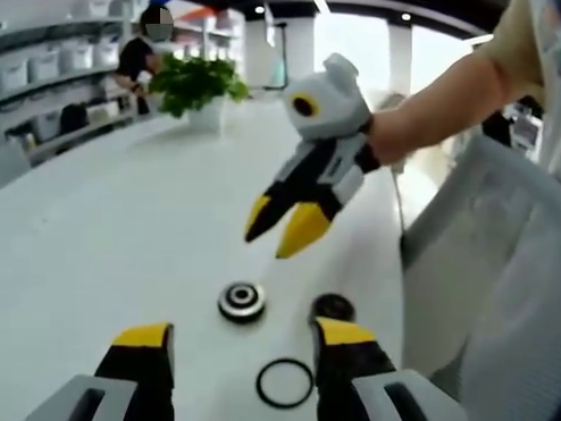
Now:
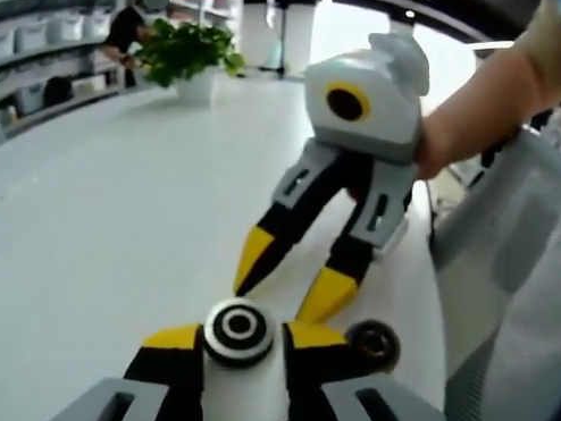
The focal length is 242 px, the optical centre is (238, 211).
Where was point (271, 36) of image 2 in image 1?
[274, 55]
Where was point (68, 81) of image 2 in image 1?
[83, 108]
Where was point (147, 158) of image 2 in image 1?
[169, 185]
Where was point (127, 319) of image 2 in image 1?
[166, 300]
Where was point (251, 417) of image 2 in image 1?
[250, 357]
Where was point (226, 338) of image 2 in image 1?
[233, 303]
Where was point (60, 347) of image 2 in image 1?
[116, 323]
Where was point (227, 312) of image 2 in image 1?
[234, 288]
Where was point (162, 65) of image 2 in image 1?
[174, 97]
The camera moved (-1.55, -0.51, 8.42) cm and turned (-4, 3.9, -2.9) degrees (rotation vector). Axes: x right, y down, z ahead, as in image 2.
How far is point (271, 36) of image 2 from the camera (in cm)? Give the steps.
Same point in image 1: (274, 55)
Lens distortion: too large to triangulate
Estimated depth: about 391.3 cm
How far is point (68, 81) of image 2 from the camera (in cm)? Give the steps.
Same point in image 1: (83, 108)
Lens distortion: too large to triangulate
Estimated depth: about 145.0 cm
